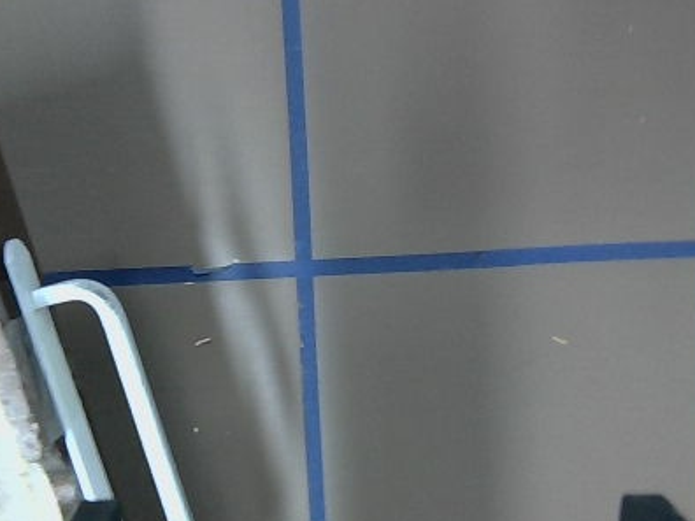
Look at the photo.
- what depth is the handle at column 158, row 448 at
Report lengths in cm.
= 35.4
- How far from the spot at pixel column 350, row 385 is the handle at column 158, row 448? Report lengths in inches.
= 5.8
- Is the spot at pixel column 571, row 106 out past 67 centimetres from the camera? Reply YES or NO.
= NO
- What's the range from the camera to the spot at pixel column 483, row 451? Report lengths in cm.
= 48.3
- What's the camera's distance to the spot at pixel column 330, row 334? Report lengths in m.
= 0.469
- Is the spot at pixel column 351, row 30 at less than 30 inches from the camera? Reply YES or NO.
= YES
